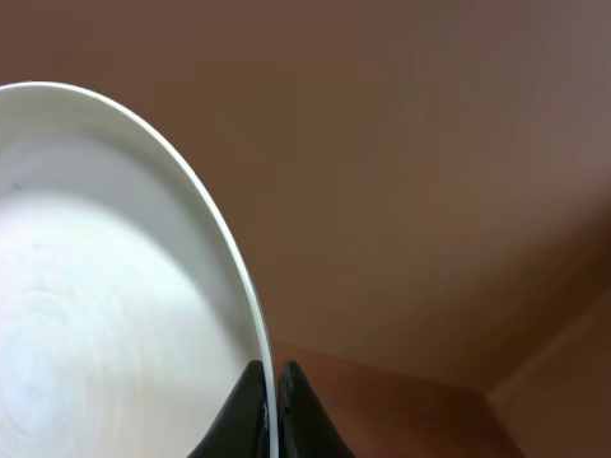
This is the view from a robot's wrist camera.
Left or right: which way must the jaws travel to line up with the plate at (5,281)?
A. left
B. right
A. left

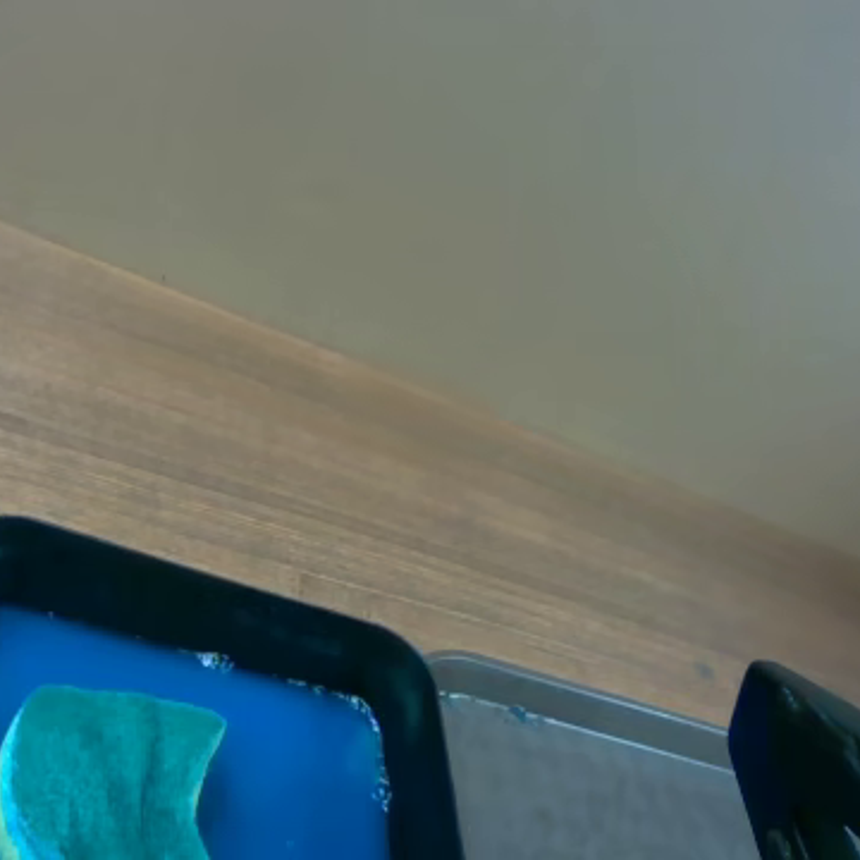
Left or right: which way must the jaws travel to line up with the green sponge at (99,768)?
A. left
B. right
A. left

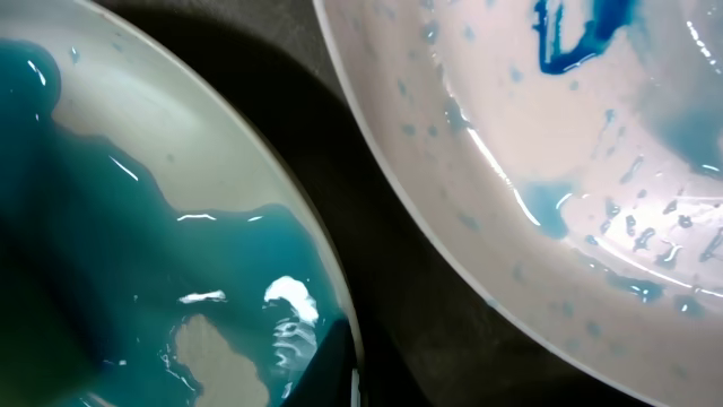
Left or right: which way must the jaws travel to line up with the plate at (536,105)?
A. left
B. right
B. right

